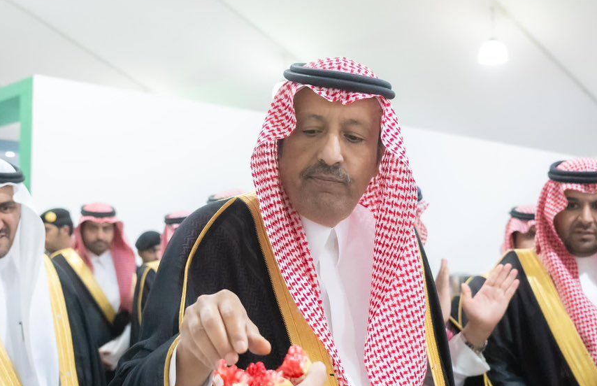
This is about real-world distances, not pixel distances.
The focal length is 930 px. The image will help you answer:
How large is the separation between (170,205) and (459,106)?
540 cm

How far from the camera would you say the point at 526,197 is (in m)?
8.60

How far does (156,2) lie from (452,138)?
5.92 meters

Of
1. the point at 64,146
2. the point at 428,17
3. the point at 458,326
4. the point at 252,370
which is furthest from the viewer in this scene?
the point at 428,17

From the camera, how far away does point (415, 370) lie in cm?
223

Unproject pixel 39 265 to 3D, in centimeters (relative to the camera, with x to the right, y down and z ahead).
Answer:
(-124, 35, 443)

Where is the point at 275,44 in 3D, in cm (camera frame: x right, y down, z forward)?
(-30, -194, 1260)

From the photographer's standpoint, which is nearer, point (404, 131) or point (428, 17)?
point (404, 131)

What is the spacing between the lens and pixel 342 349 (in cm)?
224

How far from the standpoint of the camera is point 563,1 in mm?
10155

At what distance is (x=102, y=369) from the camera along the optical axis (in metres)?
4.89

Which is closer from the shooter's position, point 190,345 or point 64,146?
point 190,345

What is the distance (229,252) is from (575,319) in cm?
205

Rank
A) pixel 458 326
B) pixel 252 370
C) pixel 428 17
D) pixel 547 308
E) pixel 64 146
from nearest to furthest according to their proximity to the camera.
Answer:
pixel 252 370, pixel 547 308, pixel 458 326, pixel 64 146, pixel 428 17

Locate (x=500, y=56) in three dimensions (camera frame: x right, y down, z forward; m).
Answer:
(2.31, -1.53, 10.88)

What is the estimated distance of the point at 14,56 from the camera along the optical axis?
1506 centimetres

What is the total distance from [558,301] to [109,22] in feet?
36.1

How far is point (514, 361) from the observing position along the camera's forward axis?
373 cm

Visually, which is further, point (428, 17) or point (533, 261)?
point (428, 17)

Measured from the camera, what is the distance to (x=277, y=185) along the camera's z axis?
7.69ft

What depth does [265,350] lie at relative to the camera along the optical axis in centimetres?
149

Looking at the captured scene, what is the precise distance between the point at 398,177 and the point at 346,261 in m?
0.26

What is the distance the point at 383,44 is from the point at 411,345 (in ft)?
32.2
